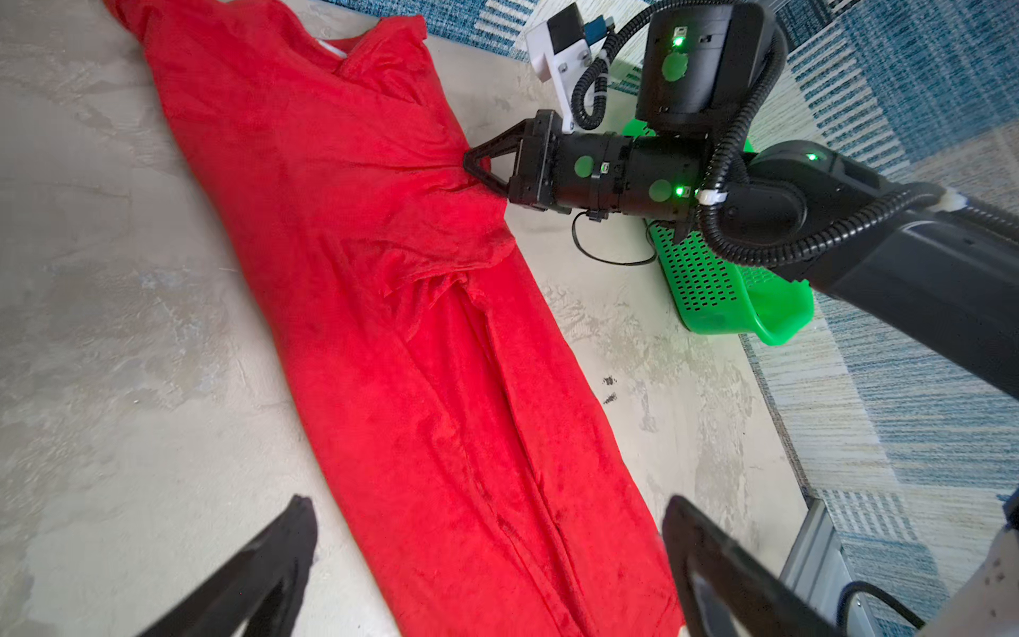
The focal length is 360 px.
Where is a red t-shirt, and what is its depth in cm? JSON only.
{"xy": [412, 359], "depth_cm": 26.7}
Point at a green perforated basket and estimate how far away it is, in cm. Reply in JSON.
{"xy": [717, 298], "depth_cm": 44.6}
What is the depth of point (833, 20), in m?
0.481
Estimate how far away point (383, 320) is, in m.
0.260
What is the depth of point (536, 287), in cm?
35.2
